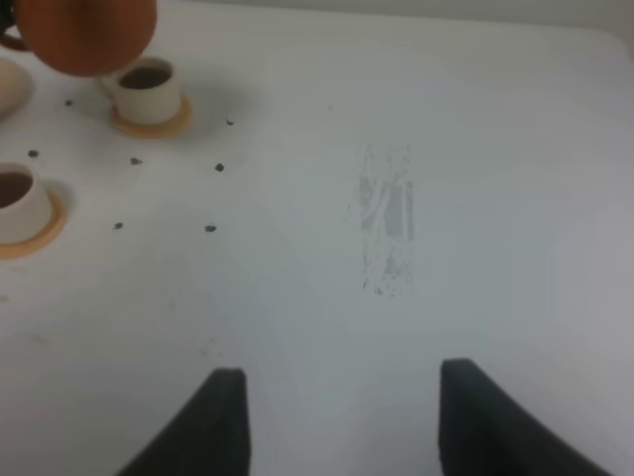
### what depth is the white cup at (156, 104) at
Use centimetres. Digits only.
50.7

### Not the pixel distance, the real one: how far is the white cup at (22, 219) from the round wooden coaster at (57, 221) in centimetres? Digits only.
3.3

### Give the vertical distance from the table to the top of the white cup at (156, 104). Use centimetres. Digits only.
4.3

